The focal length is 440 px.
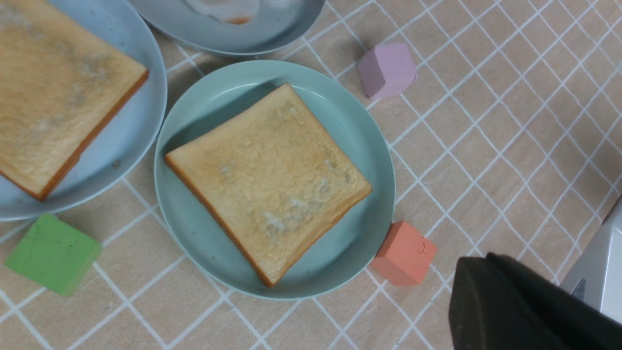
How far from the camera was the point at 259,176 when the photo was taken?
31.8cm

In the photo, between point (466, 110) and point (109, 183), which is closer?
point (109, 183)

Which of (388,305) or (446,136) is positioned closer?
(388,305)

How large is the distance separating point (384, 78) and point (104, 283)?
0.879 feet

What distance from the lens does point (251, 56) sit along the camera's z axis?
378 millimetres

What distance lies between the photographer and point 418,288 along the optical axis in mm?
371

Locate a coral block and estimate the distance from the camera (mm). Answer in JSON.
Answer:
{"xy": [406, 253], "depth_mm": 337}

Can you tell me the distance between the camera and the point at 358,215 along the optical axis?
370 millimetres

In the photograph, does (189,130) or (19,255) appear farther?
(189,130)

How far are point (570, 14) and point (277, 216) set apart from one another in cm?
50.9

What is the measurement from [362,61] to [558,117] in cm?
25.7

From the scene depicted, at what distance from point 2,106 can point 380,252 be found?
27.7 cm

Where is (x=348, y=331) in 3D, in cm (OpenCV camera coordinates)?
(2.6, 11.6, 33.6)

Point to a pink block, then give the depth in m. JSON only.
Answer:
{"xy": [388, 70], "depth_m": 0.384}

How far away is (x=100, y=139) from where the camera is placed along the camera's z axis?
312mm

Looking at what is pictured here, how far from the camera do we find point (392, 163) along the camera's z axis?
1.215ft

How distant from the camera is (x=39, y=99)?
11.45 inches

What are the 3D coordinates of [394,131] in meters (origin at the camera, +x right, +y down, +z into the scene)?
(0.076, -0.046, 0.415)

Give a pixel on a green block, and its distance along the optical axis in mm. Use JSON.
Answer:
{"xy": [51, 253], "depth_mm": 253}

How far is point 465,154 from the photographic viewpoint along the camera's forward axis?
17.22 inches

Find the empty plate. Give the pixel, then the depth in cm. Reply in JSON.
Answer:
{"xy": [359, 126], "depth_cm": 38.1}
